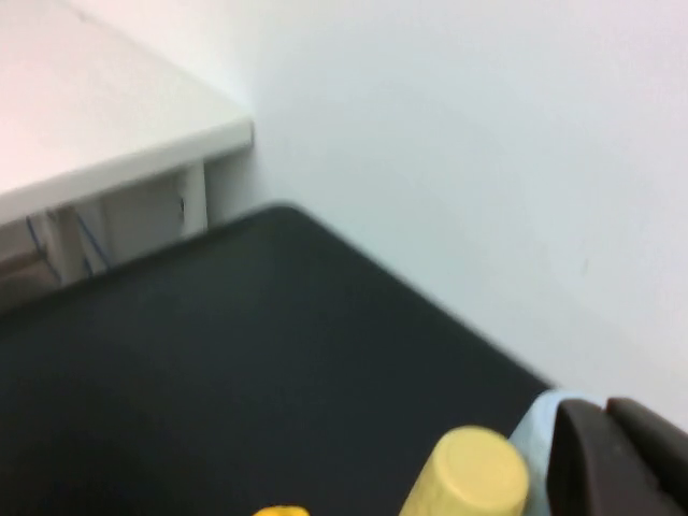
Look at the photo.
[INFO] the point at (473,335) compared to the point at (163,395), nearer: the point at (163,395)
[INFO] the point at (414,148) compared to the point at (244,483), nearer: the point at (244,483)
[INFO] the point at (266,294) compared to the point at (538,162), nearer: the point at (538,162)
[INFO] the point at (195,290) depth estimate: 70.5 centimetres
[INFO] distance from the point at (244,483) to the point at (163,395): 12.0 centimetres
